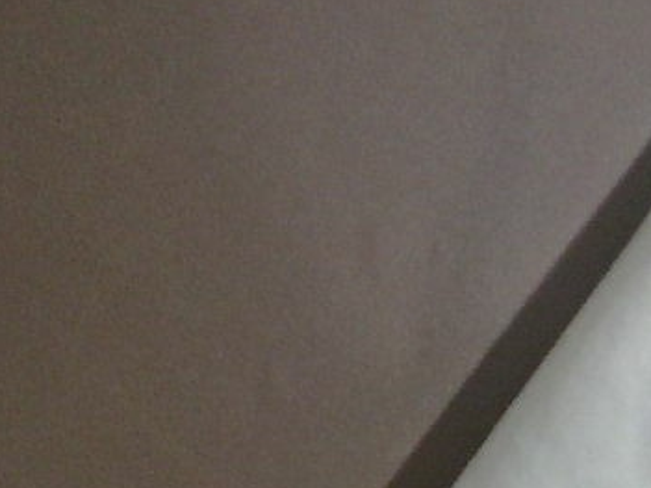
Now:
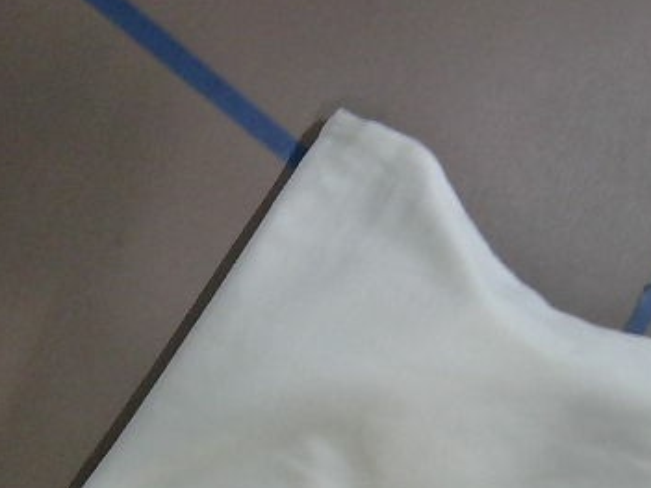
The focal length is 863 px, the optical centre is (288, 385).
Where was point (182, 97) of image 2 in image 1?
out of view
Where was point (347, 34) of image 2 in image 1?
out of view
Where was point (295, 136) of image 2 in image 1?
out of view
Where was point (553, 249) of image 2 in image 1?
out of view
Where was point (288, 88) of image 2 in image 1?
out of view
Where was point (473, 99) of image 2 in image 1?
out of view
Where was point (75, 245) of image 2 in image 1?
out of view
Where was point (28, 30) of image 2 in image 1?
out of view
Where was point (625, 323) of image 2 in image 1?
out of view
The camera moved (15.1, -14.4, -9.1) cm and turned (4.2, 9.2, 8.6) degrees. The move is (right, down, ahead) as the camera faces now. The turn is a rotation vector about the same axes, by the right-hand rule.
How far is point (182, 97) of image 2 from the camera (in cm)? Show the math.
In image 1: out of view, so can't triangulate
Estimated depth ≈ 30.3 cm
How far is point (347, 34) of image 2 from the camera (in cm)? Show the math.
In image 1: out of view, so can't triangulate
Estimated depth ≈ 32.5 cm
